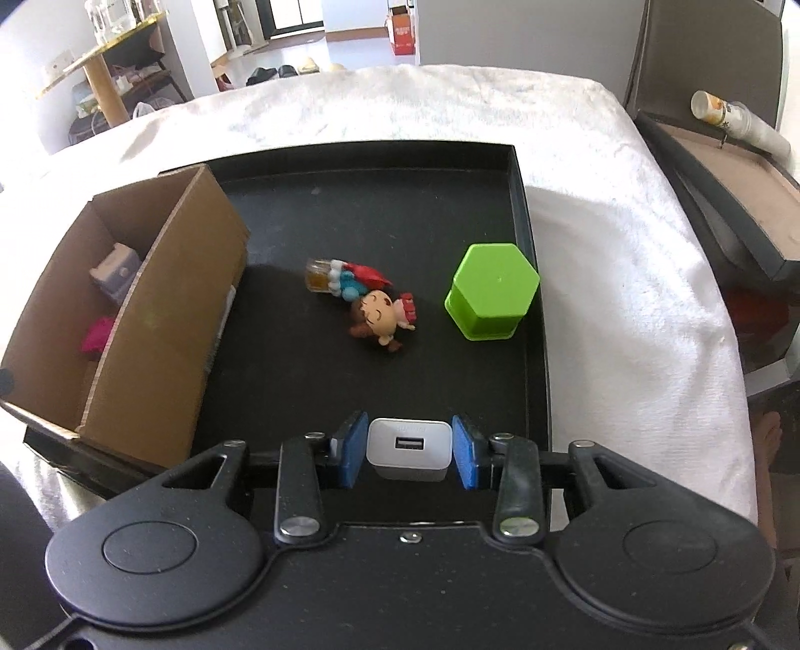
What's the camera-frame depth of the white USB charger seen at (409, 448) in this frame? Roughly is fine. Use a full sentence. From the look of it, the white USB charger seen at (409, 448) is 12 centimetres from the camera.
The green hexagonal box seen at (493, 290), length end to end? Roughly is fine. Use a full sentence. The estimate for the length of the green hexagonal box seen at (493, 290) is 7 centimetres.
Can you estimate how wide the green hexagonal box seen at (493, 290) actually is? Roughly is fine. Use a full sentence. From the image, the width of the green hexagonal box seen at (493, 290) is estimated at 5 centimetres.
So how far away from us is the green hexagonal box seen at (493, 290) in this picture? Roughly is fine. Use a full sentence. The camera sees the green hexagonal box seen at (493, 290) at a depth of 21 centimetres.
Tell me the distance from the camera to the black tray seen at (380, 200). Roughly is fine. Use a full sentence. The picture puts the black tray seen at (380, 200) at a depth of 32 centimetres.
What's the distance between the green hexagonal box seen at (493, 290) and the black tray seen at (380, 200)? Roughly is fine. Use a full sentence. The distance separating the green hexagonal box seen at (493, 290) and the black tray seen at (380, 200) is roughly 17 centimetres.
